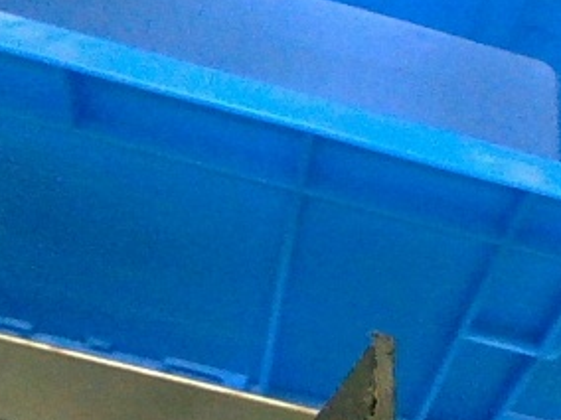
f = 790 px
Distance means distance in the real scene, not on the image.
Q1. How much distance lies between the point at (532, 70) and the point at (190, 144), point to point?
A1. My estimate is 34.6 cm.

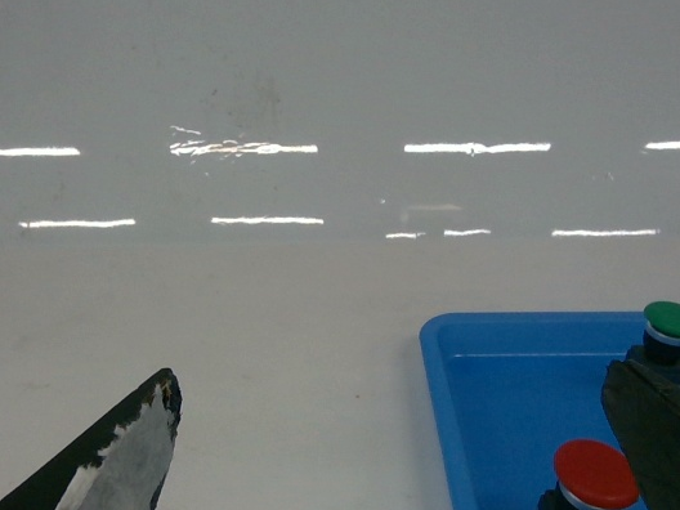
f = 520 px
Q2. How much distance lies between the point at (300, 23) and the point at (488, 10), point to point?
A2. My estimate is 22.2 cm.

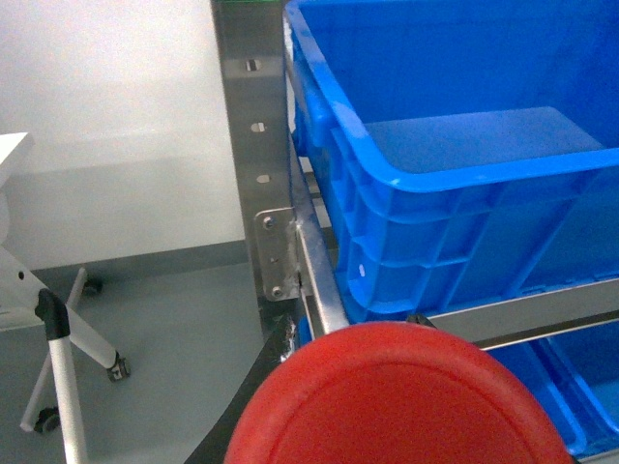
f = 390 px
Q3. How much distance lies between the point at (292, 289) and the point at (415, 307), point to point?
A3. My estimate is 18.0 cm.

